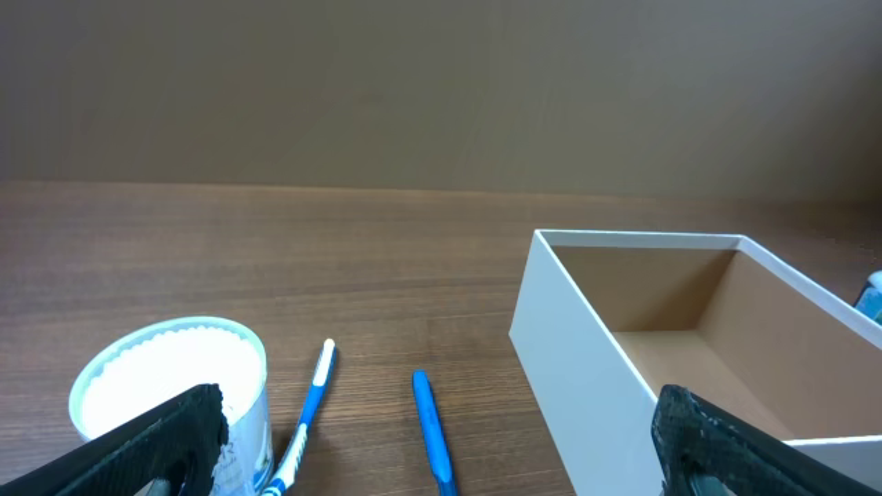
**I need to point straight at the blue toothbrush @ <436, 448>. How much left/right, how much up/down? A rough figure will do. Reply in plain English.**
0 cm to the left and 15 cm down to line up with the blue toothbrush @ <436, 448>.

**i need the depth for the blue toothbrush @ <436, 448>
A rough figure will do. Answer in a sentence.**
It's 26 cm away.

